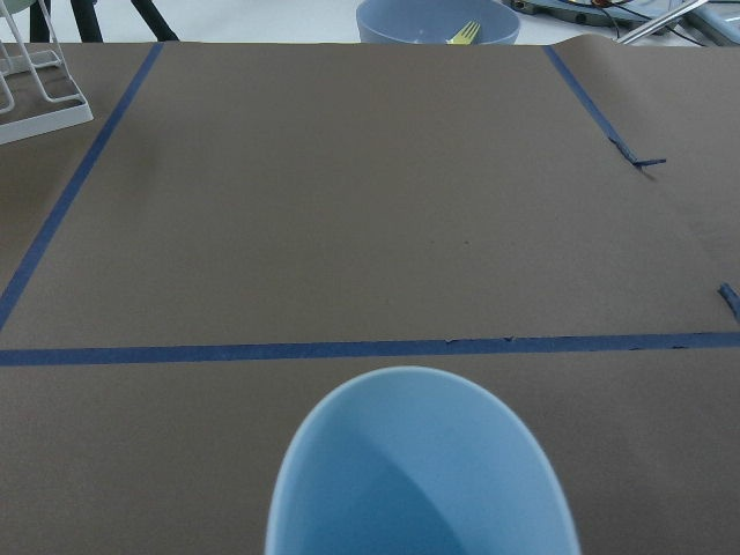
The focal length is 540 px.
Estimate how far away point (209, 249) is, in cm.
32.3
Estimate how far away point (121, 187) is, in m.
0.365
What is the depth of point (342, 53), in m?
0.534
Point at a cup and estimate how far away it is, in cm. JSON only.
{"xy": [421, 463], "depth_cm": 16.6}
